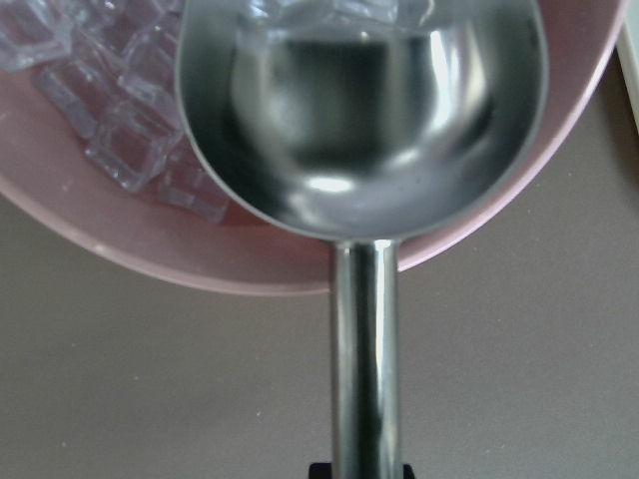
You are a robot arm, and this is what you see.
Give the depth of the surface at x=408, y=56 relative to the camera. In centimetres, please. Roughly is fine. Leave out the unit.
13

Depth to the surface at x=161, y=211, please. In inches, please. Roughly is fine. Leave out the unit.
7

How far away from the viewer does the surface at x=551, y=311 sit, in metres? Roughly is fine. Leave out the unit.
0.23

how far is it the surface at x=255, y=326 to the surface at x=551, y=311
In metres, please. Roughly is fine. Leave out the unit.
0.15

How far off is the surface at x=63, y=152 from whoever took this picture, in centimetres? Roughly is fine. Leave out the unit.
16

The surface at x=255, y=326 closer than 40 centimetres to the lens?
Yes

